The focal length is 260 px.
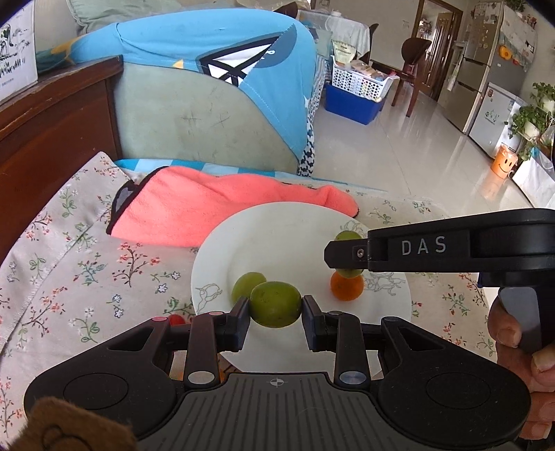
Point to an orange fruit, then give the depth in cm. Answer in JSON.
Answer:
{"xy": [347, 287], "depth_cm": 21.3}

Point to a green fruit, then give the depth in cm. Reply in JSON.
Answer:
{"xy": [276, 304], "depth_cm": 13.8}

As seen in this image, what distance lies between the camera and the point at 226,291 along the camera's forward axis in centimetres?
21.1

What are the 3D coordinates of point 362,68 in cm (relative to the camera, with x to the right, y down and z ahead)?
(52.5, -106.2, 129.0)

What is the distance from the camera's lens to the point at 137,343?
0.076 m

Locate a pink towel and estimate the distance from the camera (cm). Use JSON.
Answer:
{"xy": [215, 205], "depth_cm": 26.7}

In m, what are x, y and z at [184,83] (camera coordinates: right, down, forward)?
(-0.131, -0.220, 0.300)

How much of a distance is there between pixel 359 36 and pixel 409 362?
8.041 feet

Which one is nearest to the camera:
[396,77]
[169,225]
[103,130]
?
[169,225]

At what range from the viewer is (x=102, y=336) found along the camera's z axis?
0.171 metres

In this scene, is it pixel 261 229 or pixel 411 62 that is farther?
pixel 411 62

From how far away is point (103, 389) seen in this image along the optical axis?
4.7 cm

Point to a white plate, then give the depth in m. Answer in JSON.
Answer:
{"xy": [278, 236], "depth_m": 0.268}

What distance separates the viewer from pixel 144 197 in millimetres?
249

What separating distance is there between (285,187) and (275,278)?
12.7cm

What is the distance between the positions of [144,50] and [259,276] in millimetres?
354

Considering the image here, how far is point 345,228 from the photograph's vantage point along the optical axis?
0.923 ft

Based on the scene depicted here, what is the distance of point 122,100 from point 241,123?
0.210 m

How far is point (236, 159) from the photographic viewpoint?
0.383 meters

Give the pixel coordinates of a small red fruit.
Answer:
(177, 319)

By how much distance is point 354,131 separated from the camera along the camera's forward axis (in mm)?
1413

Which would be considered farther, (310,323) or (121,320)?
(121,320)
